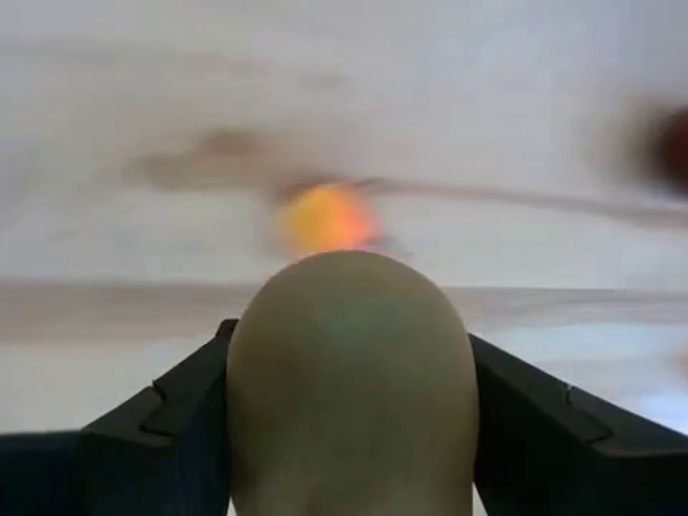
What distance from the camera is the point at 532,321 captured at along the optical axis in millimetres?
258

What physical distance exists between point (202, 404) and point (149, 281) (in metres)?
0.117

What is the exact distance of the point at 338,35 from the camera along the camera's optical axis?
162mm

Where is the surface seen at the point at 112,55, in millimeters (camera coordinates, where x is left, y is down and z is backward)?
(72, -63, -138)

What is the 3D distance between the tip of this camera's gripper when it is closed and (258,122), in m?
0.092

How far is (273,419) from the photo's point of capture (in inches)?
2.96

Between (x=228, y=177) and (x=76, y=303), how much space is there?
74 millimetres

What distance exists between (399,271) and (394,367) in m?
0.019

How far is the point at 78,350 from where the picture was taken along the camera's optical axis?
0.170 meters

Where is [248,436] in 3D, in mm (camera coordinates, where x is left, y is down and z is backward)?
(16, 30, -77)

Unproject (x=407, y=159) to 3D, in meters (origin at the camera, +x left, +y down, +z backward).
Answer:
(-0.025, -0.040, -0.191)

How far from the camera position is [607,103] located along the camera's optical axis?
21.8 centimetres

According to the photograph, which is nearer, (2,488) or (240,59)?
(2,488)

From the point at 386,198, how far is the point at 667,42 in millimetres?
144

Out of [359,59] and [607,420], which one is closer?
[607,420]

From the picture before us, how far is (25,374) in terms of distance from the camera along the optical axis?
0.166 metres

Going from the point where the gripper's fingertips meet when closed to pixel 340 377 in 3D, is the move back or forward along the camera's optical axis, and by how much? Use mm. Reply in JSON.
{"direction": "back", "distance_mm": 36}

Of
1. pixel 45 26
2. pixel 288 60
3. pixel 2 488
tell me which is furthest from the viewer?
pixel 288 60

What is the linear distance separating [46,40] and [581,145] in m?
0.217

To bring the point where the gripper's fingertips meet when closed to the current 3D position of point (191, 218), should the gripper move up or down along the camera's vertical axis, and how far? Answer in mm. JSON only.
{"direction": "up", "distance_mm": 35}

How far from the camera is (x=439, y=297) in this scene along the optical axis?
0.086m

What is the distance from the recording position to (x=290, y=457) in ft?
0.243

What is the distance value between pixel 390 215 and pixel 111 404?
142 mm

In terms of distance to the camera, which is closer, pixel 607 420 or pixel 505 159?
pixel 607 420

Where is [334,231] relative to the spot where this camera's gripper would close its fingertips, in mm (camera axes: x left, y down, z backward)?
(4, -30, -55)

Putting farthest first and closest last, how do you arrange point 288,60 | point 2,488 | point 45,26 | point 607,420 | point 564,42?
point 564,42 → point 288,60 → point 45,26 → point 607,420 → point 2,488

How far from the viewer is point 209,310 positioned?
185 millimetres
